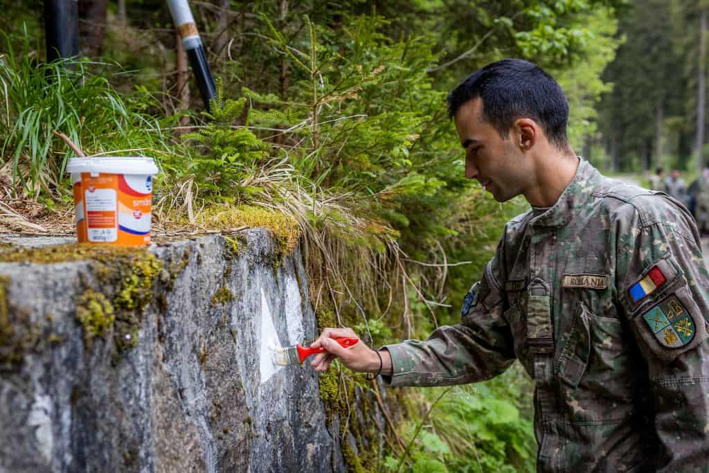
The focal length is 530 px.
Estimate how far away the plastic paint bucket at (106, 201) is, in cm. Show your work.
Opposite edges: (66, 171), (158, 171)
True span ≈ 26.0 cm
Apparent span = 158 - 66 = 92 px
Depth = focal length × true span / apparent span = 530 × 26.0 / 92 = 149.8 cm
